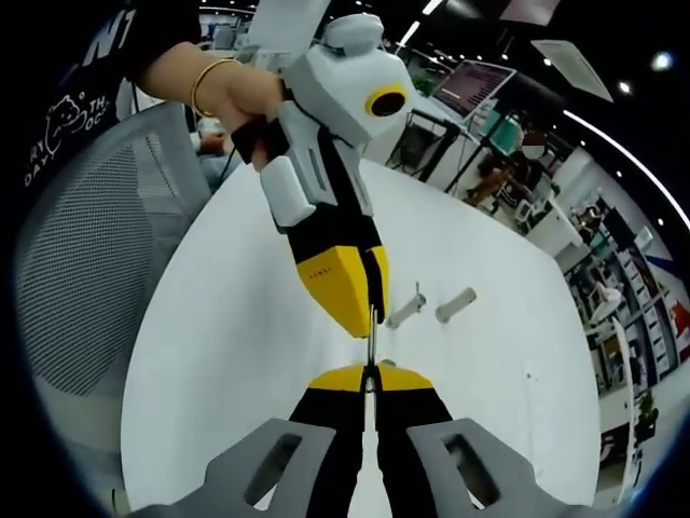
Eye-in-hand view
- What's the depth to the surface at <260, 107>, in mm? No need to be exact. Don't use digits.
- one hundred twelve millimetres
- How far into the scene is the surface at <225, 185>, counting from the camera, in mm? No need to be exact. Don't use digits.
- three hundred five millimetres
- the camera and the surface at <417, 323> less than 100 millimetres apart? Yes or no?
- no
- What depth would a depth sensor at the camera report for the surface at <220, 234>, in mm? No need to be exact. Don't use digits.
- two hundred fifty-four millimetres
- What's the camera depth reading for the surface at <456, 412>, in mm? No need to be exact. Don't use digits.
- two hundred twenty-six millimetres
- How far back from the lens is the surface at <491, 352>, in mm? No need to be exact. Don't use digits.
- three hundred five millimetres
